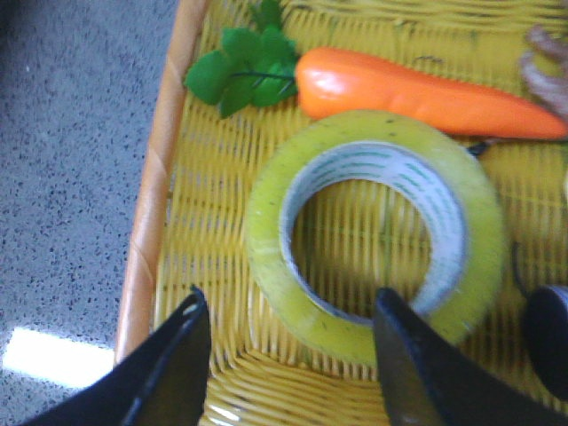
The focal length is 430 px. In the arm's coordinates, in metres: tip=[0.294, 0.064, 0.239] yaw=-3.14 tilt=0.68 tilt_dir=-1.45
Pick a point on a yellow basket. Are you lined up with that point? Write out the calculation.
Yellow basket: pixel (169, 177)
Spot straight below the gripper: (305, 329)
Error right in the picture ≈ -0.060 m
Error up in the picture ≈ 0.069 m
Picture right, in the arm's axes = (cos(yaw), sin(yaw)) = (cos(-3.14), sin(-3.14)) = (-1.000, -0.002)
Picture up, in the arm's axes = (-sin(yaw), cos(yaw)) = (0.002, -1.000)
Move = error right * picture right + error up * picture up = -0.060 * (-1.000, -0.002) + 0.069 * (0.002, -1.000) = (0.060, -0.069) m
Target = tip + move = (0.294, 0.064) + (0.060, -0.069) = (0.354, -0.005) m
Length of the move = sqrt(0.060^2 + (-0.069)^2) = 0.091 m
Lined up (within 0.02 m)? 0.091 >= 0.02, so no
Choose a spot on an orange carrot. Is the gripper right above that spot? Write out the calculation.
Orange carrot: pixel (426, 94)
Spot straight below the gripper: (305, 329)
Error right in the picture ≈ 0.068 m
Error up in the picture ≈ 0.118 m
Picture right, in the arm's axes = (cos(yaw), sin(yaw)) = (cos(-3.14), sin(-3.14)) = (-1.000, -0.002)
Picture up, in the arm's axes = (-sin(yaw), cos(yaw)) = (0.002, -1.000)
Move = error right * picture right + error up * picture up = 0.068 * (-1.000, -0.002) + 0.118 * (0.002, -1.000) = (-0.068, -0.118) m
Target = tip + move = (0.294, 0.064) + (-0.068, -0.118) = (0.226, -0.054) m
Length of the move = sqrt((-0.068)^2 + (-0.118)^2) = 0.136 m
Lined up (within 0.02 m)? 0.136 >= 0.02, so no
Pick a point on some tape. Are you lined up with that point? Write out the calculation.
Tape: pixel (373, 234)
Spot straight below the gripper: (305, 329)
Error right in the picture ≈ 0.037 m
Error up in the picture ≈ 0.051 m
Picture right, in the arm's axes = (cos(yaw), sin(yaw)) = (cos(-3.14), sin(-3.14)) = (-1.000, -0.002)
Picture up, in the arm's axes = (-sin(yaw), cos(yaw)) = (0.002, -1.000)
Move = error right * picture right + error up * picture up = 0.037 * (-1.000, -0.002) + 0.051 * (0.002, -1.000) = (-0.037, -0.051) m
Target = tip + move = (0.294, 0.064) + (-0.037, -0.051) = (0.257, 0.013) m
Length of the move = sqrt((-0.037)^2 + (-0.051)^2) = 0.063 m
Lined up (within 0.02 m)? 0.063 >= 0.02, so no
